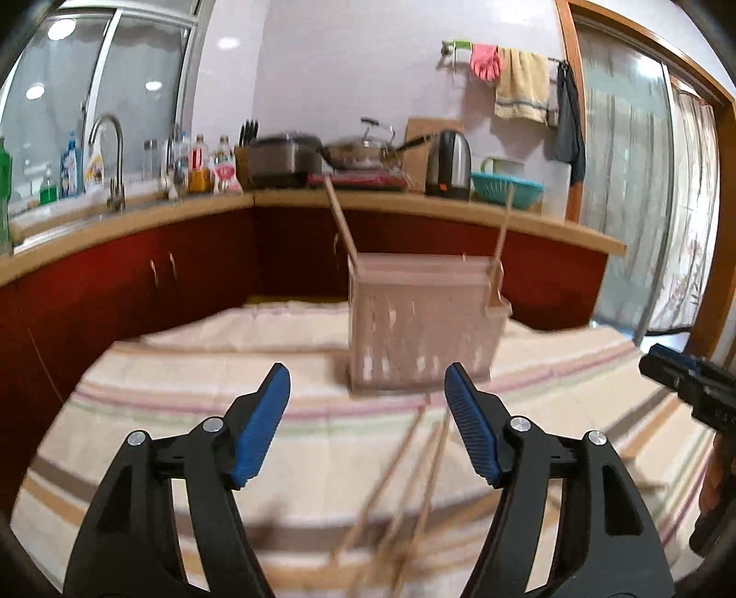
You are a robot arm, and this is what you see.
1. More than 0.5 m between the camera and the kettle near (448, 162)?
Yes.
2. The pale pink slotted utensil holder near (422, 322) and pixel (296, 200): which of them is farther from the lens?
pixel (296, 200)
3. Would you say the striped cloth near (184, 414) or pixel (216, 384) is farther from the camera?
pixel (216, 384)
